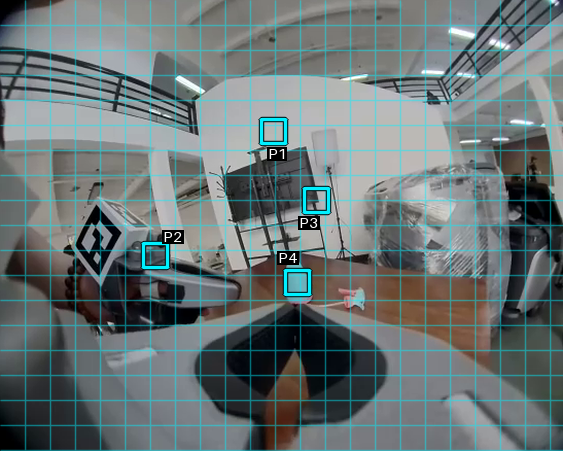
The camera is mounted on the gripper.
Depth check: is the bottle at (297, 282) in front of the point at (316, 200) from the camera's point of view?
Yes

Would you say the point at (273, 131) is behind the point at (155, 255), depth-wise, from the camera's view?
Yes

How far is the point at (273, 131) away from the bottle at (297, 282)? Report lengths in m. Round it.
Approx. 2.1 m

